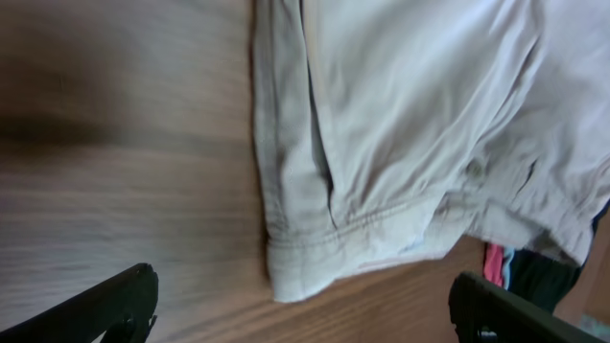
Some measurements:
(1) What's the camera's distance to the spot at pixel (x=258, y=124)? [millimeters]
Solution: 163
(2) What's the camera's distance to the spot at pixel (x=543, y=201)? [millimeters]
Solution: 325
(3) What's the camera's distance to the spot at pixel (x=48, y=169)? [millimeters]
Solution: 121
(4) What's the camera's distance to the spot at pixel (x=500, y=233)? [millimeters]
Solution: 316
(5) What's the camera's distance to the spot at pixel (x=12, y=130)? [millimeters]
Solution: 113
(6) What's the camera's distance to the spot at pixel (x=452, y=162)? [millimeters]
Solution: 218
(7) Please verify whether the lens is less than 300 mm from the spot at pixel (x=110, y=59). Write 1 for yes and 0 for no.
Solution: 1
